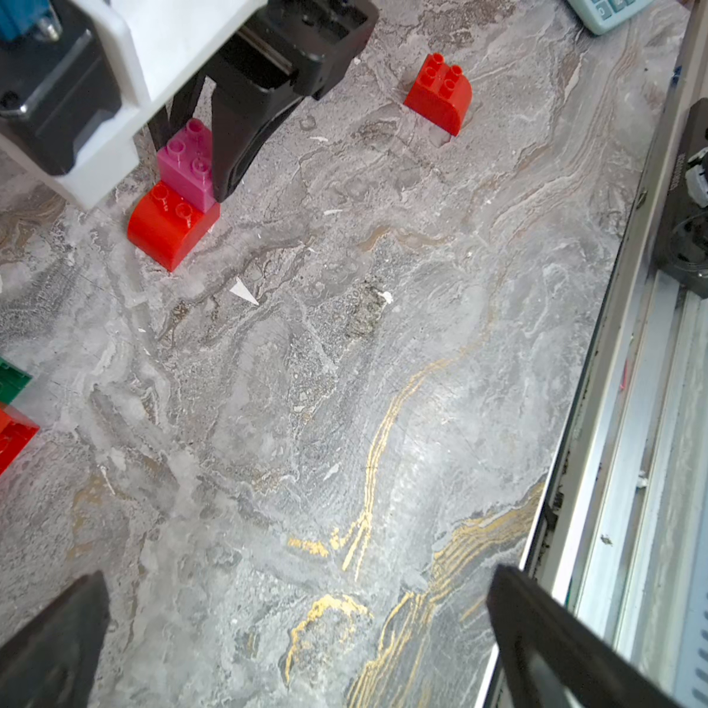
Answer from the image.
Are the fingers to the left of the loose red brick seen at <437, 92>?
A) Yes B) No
A) Yes
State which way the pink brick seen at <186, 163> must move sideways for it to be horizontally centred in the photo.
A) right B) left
A) right
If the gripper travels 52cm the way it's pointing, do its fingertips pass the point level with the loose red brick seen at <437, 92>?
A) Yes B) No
A) Yes
